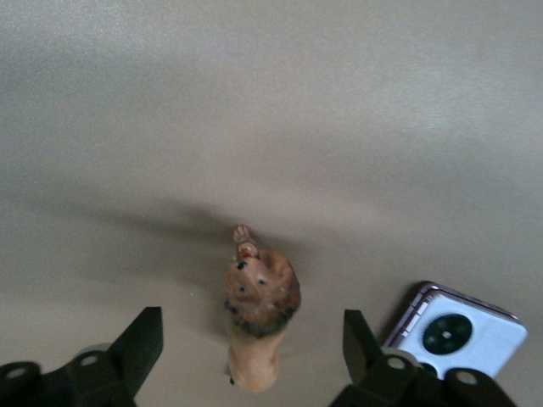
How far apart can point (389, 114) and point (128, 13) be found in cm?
13.7

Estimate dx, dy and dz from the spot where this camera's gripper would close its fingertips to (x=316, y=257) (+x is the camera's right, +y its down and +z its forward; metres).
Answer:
(0.036, -0.032, 0.032)

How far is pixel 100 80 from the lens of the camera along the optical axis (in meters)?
0.161

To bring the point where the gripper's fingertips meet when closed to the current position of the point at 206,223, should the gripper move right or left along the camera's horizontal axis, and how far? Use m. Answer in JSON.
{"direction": "left", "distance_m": 0.028}

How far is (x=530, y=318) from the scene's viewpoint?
0.220 meters

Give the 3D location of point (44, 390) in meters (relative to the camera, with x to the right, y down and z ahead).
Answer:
(-0.070, 0.056, 0.099)

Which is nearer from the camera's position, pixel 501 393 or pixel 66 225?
pixel 501 393

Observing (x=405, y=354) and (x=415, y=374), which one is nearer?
(x=415, y=374)

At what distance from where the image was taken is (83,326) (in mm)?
207

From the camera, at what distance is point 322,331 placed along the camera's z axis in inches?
8.45

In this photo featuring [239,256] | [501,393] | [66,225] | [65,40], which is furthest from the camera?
[66,225]

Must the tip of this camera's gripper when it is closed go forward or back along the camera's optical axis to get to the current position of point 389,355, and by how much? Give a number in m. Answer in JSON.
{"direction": "back", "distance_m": 0.045}

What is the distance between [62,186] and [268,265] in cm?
12.7

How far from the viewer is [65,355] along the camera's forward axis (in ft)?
0.700

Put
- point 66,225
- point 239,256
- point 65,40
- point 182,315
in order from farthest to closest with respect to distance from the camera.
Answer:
point 182,315, point 66,225, point 65,40, point 239,256

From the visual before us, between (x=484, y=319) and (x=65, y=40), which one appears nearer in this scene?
(x=65, y=40)

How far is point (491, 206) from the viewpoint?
7.57 inches

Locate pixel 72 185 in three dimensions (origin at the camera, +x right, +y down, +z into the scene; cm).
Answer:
(-10.9, -1.2, 17.7)

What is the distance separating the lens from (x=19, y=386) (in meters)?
0.093

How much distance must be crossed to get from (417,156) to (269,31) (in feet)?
0.332

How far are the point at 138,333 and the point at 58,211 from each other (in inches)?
3.89

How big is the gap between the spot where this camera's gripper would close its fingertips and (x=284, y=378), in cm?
8.6

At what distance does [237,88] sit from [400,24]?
3.36 inches

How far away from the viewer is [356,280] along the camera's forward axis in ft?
0.666

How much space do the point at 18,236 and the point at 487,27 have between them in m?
0.273

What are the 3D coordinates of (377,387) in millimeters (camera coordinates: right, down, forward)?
(29, 52, 93)

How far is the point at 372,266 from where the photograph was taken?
7.90 inches
